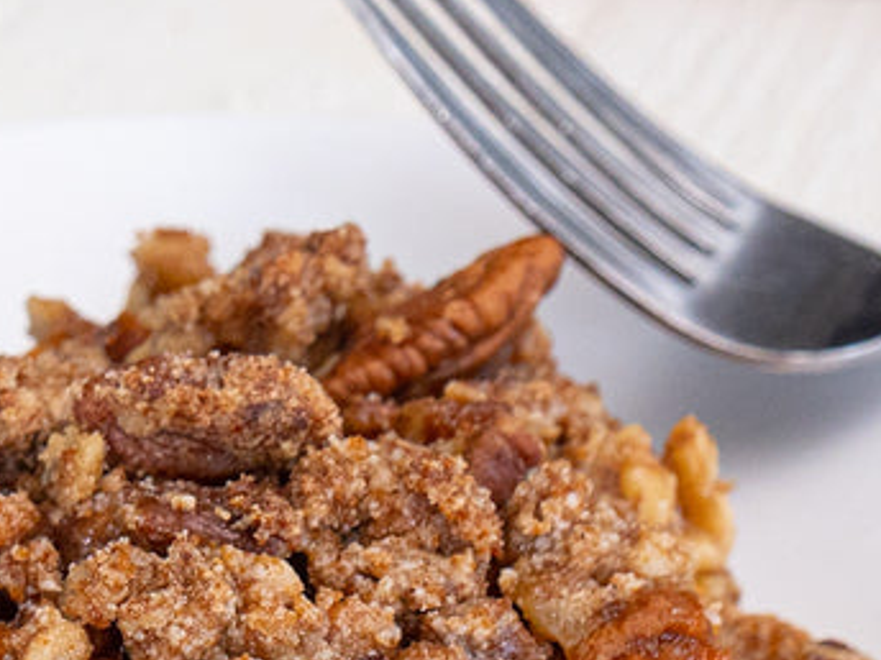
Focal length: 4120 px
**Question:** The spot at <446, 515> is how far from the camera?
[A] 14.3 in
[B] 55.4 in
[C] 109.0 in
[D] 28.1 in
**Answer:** A

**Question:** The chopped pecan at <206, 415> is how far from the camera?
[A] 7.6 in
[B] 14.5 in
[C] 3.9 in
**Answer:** B

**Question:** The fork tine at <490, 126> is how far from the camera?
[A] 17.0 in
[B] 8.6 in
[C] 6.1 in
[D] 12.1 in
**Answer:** A

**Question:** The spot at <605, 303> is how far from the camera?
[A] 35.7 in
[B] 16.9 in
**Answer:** B

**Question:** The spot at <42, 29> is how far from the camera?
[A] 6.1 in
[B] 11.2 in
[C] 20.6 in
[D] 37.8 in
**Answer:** C

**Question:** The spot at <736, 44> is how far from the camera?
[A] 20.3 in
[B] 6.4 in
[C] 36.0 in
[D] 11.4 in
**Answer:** A

